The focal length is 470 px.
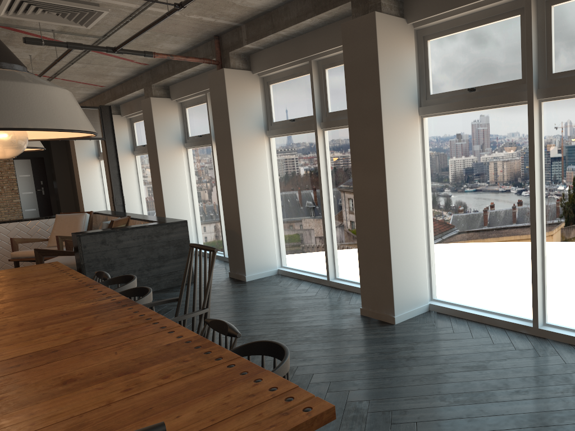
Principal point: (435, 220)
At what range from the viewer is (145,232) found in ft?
18.6

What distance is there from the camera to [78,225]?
723 cm

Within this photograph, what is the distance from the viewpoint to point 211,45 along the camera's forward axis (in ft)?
19.8

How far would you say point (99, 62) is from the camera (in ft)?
22.5

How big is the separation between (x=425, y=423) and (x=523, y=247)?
1713mm

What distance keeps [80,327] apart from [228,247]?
434 centimetres

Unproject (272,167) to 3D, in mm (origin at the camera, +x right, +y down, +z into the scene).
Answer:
(-2184, -706, 6252)

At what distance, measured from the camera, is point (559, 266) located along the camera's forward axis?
3623 mm

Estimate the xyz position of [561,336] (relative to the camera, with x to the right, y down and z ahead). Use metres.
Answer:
(0.97, 0.89, 3.59)

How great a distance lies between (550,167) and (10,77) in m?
3.14

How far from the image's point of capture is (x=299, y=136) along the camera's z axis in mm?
5754

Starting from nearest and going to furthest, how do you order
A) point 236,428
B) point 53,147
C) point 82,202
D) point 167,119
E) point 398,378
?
point 236,428
point 398,378
point 167,119
point 82,202
point 53,147

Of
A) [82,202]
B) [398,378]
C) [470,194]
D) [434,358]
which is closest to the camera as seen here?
[398,378]

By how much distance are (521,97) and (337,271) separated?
10.3ft

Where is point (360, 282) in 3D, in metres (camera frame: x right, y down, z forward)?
(-0.71, 0.59, 4.44)

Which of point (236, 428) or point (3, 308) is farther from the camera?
point (3, 308)

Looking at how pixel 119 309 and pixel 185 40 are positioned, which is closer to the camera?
pixel 119 309

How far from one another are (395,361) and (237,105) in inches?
161

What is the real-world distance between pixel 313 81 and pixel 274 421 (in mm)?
4638

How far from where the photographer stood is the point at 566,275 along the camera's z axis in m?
3.59

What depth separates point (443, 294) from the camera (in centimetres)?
448

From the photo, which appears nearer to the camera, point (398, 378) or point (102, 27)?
point (398, 378)

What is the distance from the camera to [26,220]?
24.5ft
